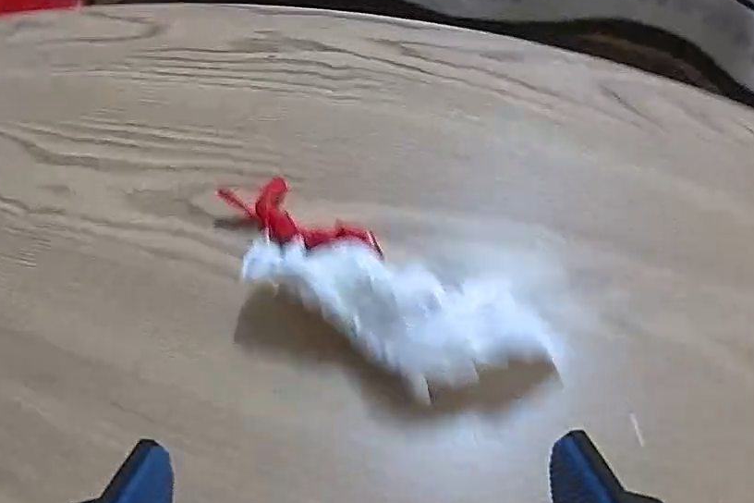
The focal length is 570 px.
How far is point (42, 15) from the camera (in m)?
0.442
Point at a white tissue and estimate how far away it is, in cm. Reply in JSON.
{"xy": [431, 332], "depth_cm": 20.5}
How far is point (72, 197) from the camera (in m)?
0.287
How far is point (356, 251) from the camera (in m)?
0.222
